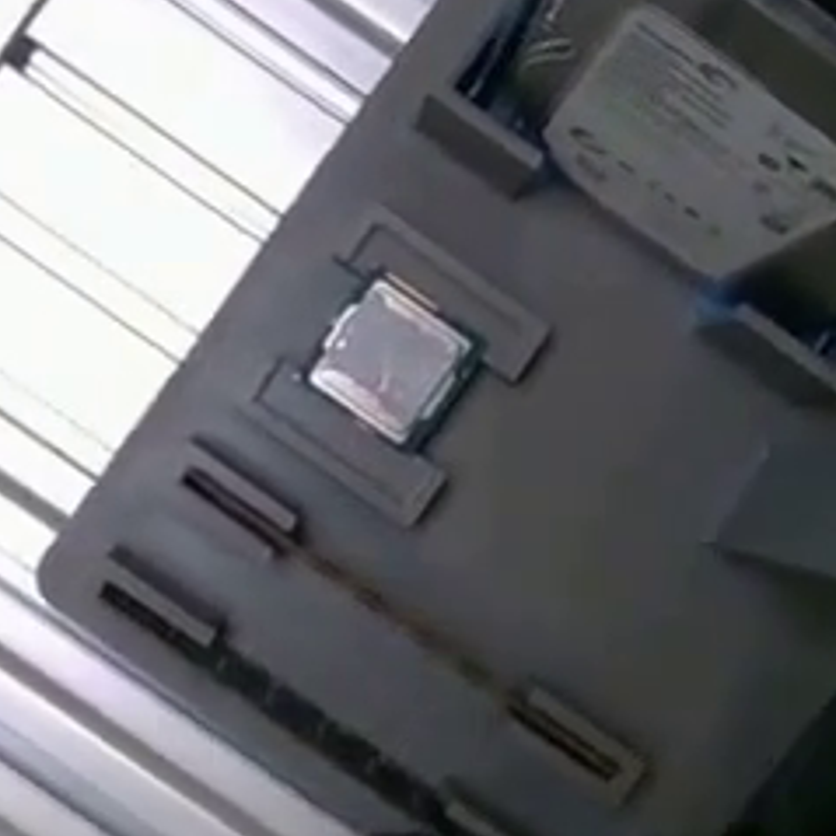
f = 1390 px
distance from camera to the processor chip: 35.7 centimetres
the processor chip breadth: 3.5 centimetres
